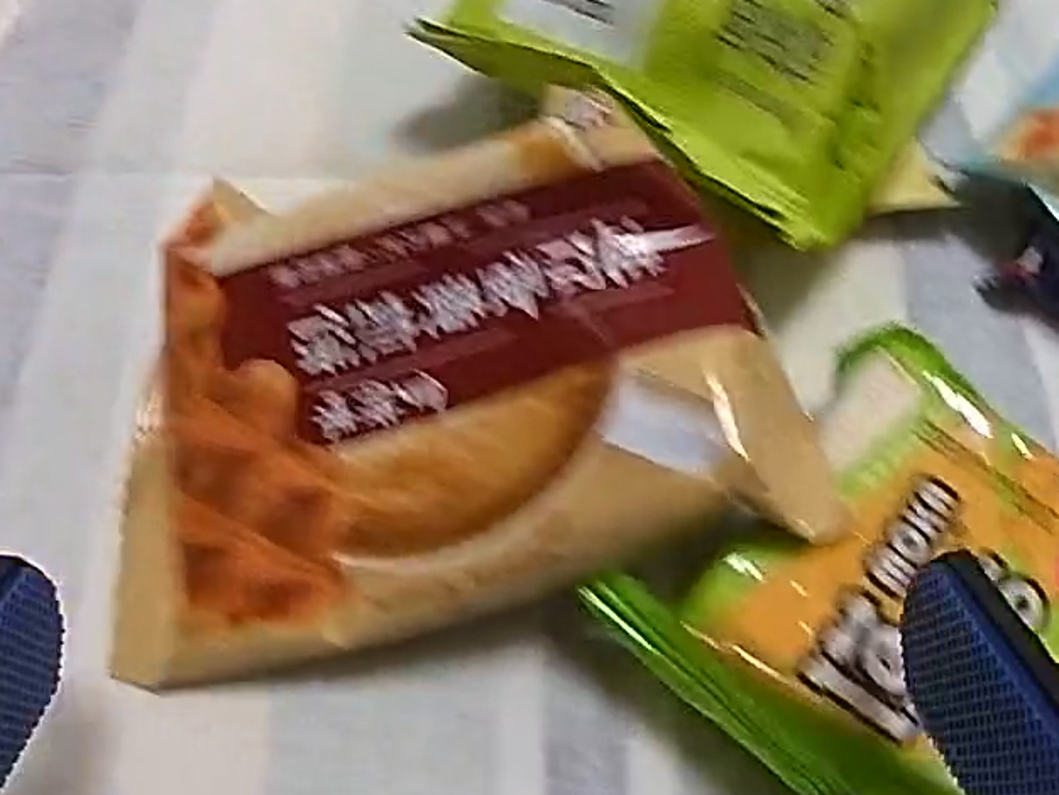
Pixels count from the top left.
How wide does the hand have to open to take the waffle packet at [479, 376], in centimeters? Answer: 6.0
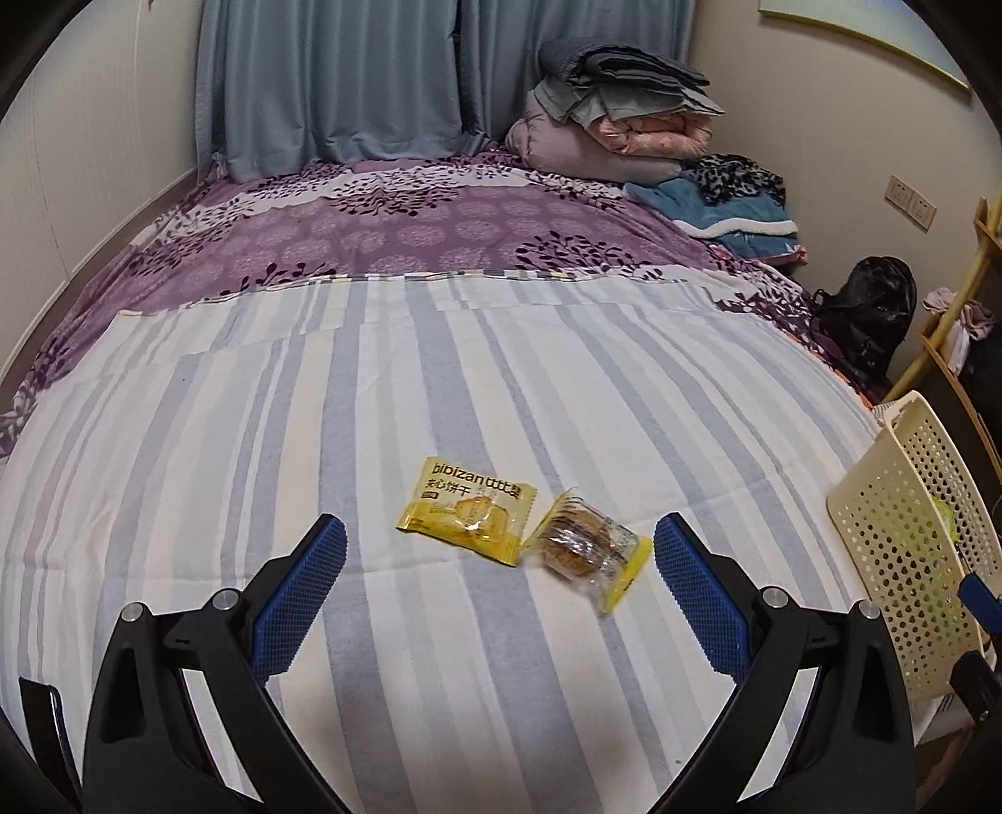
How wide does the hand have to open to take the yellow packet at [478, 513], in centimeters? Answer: 4.7
